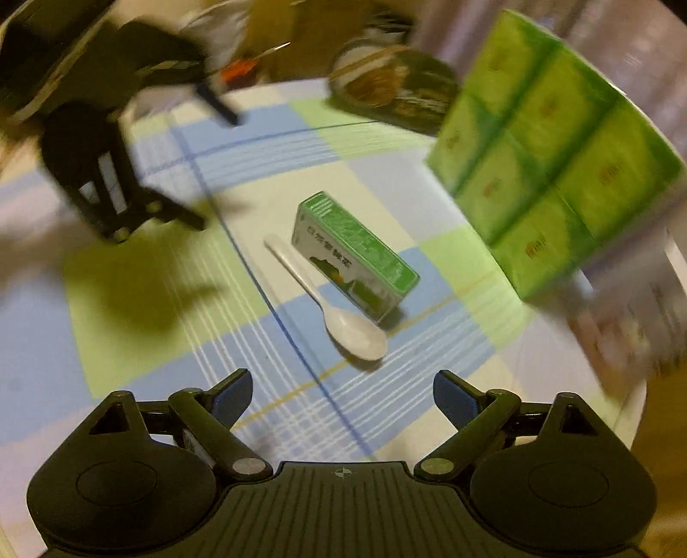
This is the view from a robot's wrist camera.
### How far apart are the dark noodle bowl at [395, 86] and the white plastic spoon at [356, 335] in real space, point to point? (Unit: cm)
approximately 37 centimetres

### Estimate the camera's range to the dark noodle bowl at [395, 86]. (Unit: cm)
approximately 39 centimetres

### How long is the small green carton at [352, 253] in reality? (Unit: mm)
approximately 112 millimetres

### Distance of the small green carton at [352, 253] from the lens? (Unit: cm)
approximately 24 centimetres

